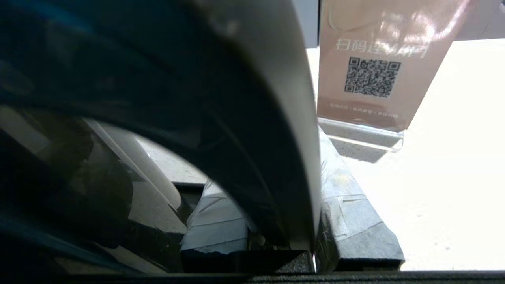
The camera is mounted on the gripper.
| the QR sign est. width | 4.3 centimetres |
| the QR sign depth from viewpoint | 23.5 centimetres |
